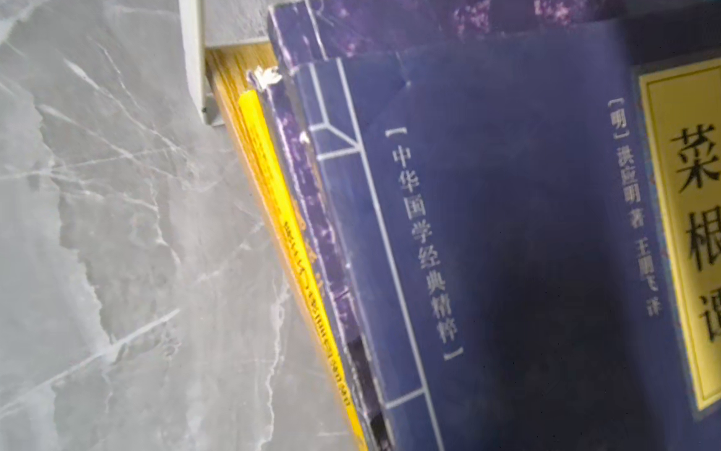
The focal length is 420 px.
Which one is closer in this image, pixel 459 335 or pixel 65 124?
pixel 459 335

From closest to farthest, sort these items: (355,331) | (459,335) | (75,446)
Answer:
(459,335)
(355,331)
(75,446)

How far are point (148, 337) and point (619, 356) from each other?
0.501 ft

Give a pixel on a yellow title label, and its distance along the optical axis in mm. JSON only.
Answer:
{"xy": [707, 237], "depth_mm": 96}

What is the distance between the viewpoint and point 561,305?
0.09m

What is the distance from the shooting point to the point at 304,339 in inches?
7.05

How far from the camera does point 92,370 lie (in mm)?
157

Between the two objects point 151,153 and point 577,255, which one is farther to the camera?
point 151,153

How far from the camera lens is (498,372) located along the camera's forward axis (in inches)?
3.37

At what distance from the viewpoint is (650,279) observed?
93 millimetres

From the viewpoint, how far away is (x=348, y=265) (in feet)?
0.27

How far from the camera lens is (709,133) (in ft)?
0.32

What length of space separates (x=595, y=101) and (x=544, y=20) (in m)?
0.03

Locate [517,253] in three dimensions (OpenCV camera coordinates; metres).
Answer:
(0.035, 0.006, 0.088)

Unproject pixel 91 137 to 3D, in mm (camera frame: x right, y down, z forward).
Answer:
(-88, -28, 168)

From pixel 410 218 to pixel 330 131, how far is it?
22 mm

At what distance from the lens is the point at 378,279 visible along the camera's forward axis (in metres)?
0.08

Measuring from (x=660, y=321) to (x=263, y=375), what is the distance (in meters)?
0.14
